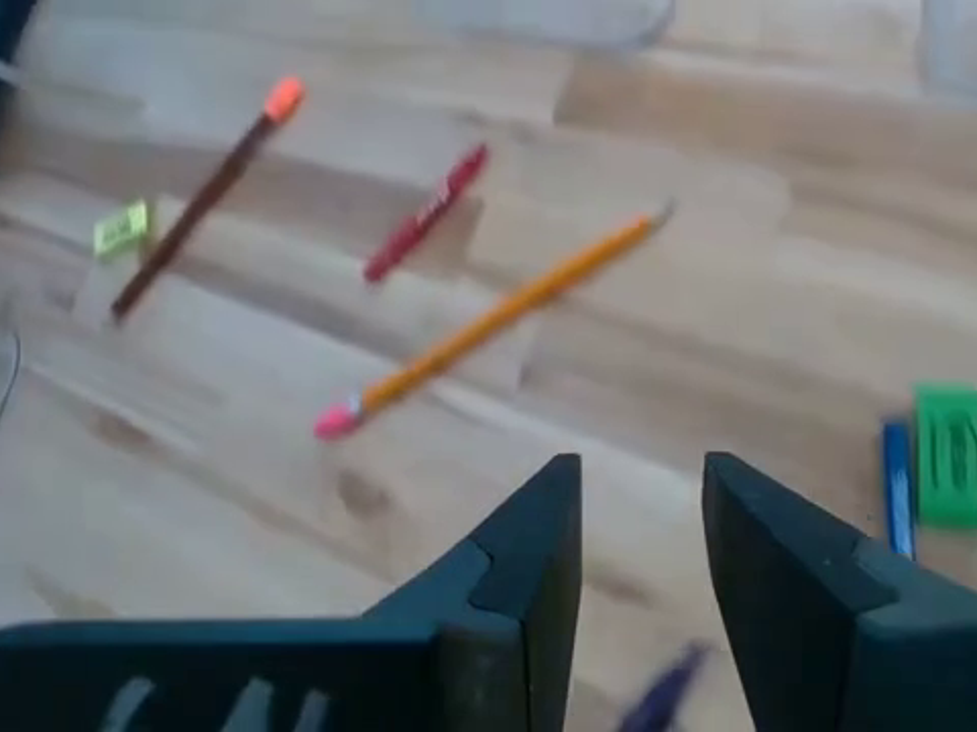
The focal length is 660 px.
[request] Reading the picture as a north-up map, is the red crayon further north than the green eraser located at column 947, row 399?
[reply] yes
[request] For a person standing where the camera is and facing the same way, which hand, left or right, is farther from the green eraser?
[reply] left
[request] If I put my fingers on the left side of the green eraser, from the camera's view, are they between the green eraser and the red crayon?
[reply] yes
